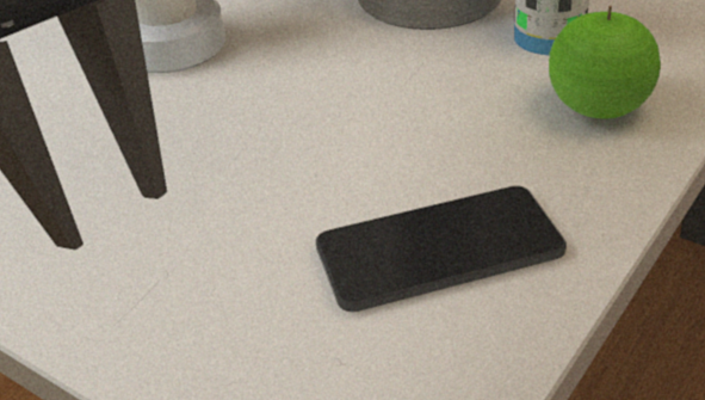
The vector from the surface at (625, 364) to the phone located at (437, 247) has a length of 1.184 m.
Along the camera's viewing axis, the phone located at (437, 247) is 0.561 m out.
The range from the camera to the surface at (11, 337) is 0.541 m.
